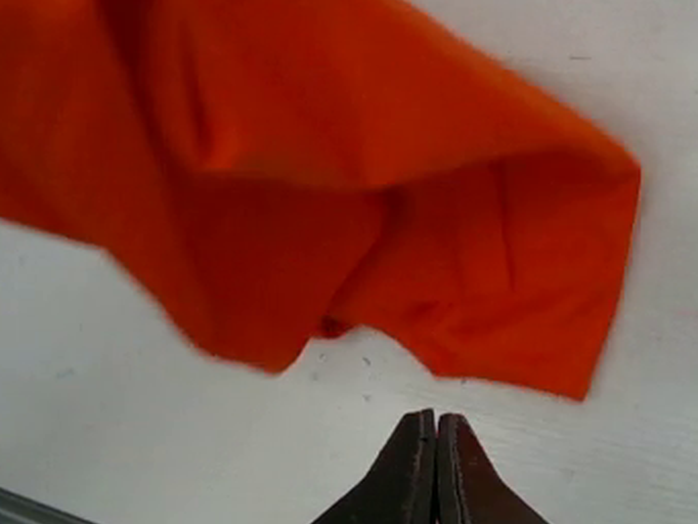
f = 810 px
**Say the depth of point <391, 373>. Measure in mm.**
379 mm

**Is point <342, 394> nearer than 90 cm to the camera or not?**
yes

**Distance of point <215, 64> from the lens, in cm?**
21.7 cm

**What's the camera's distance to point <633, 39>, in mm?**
327 mm

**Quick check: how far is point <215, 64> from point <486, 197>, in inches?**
5.8 in

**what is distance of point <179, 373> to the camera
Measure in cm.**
45.2 cm

